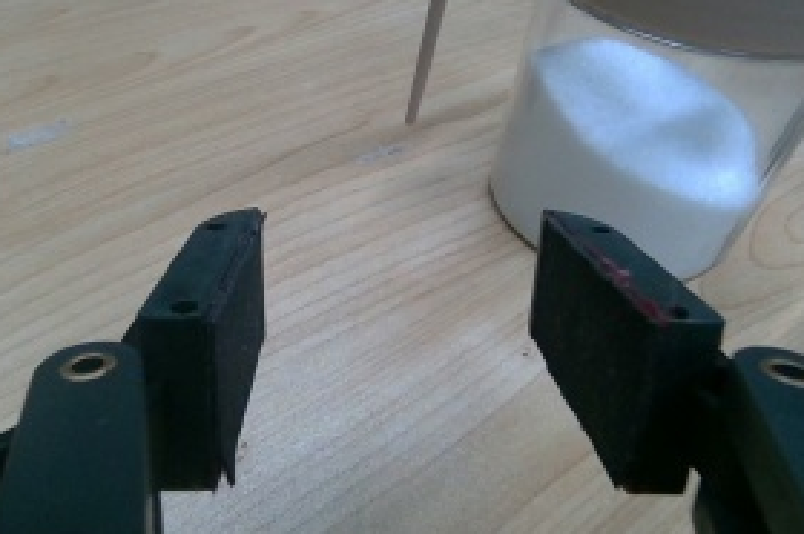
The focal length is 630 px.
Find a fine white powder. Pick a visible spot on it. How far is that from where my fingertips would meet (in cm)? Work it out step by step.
Where the fingertips would meet: pixel (395, 265), depth: about 11.4 cm
Fine white powder: pixel (627, 150), depth: about 16.2 cm
Forward = object depth - fingertip depth = 16.2 - 11.4 = 4.8 cm
Right of the fingertips: about 6.5 cm
Down from the fingertips: about -2.7 cm
Distance = sqrt(forward^2 + right^2 + down^2) = sqrt(4.8^2 + 6.5^2 + (-2.7)^2) = 8.5 cm
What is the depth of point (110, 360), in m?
0.07
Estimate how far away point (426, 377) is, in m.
0.16
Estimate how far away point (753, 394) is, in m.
0.06
